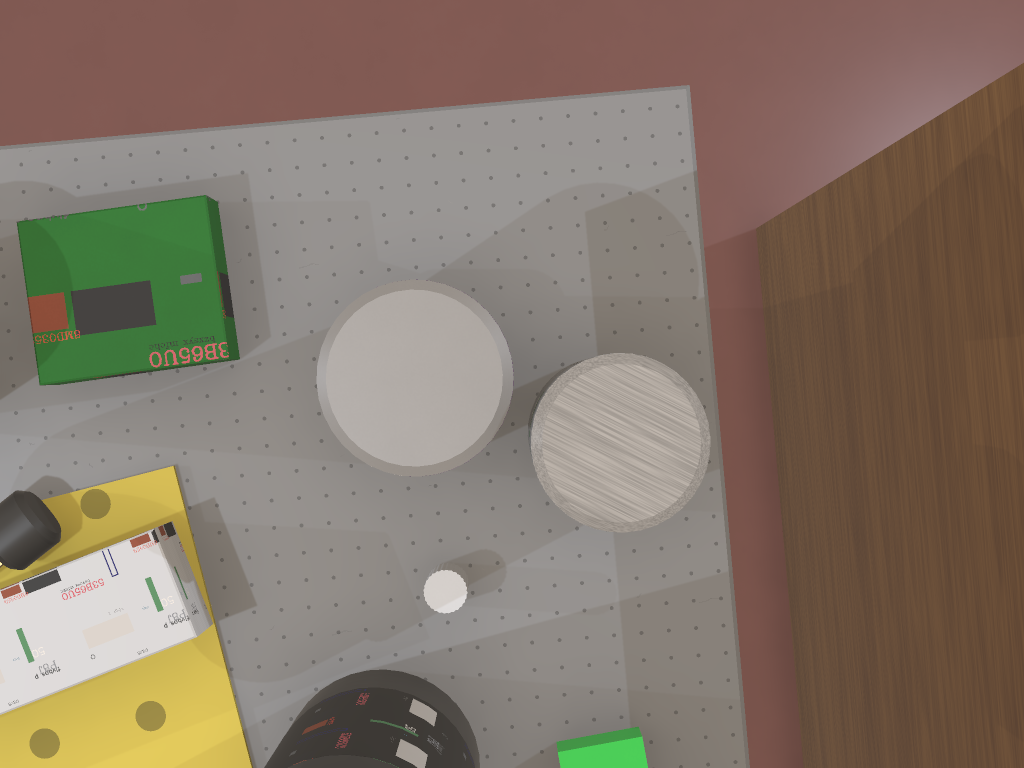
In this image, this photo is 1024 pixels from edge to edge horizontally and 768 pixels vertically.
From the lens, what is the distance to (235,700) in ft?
2.234

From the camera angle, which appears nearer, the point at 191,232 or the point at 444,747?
the point at 444,747

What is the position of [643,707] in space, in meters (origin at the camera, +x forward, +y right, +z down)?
(0.682, 0.058, 0.144)

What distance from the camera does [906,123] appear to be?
5.213 ft

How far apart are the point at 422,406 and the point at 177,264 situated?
0.149m

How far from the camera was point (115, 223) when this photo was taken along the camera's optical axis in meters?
0.653

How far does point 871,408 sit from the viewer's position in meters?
1.147

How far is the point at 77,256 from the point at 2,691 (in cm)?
18.6

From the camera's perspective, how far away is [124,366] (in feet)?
2.143

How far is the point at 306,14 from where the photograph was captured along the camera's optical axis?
158.9 centimetres

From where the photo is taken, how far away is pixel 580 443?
55.9cm

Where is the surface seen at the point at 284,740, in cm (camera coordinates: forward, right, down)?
(60.4, -9.0, 14.0)

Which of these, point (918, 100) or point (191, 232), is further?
point (918, 100)

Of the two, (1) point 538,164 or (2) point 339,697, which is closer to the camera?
(2) point 339,697

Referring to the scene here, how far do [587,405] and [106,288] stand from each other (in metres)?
0.226

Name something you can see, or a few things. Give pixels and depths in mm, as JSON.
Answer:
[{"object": "cap", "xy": [446, 588], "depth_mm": 656}]

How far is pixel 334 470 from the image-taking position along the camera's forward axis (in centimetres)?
68.1

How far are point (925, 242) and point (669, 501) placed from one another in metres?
0.469
